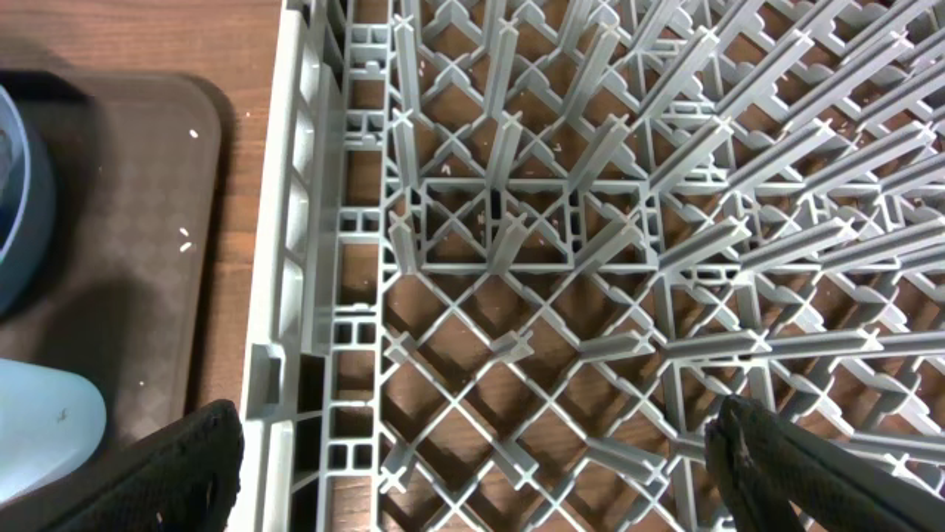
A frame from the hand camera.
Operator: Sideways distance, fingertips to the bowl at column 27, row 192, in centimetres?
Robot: left: 23.1 centimetres
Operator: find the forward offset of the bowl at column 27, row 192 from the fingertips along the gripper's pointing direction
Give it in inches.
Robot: 6.6 inches
